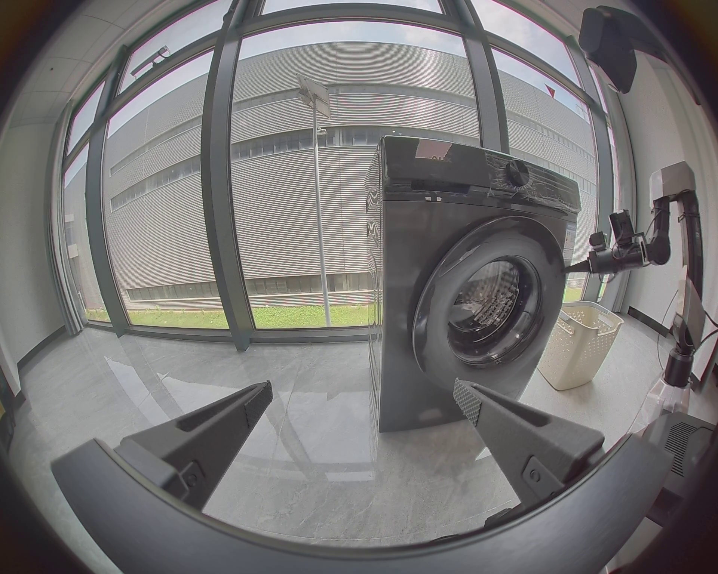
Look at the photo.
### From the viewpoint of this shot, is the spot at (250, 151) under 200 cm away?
Yes

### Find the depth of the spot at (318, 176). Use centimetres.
The camera is 89.9 cm from the spot at (318, 176).

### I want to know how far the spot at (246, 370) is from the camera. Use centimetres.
I'd say 87.9 cm.

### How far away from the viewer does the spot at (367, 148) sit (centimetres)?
86.0 cm or so.

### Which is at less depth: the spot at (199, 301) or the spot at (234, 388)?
The spot at (234, 388).

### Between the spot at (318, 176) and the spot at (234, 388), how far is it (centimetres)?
That's roughly 111.6 cm.

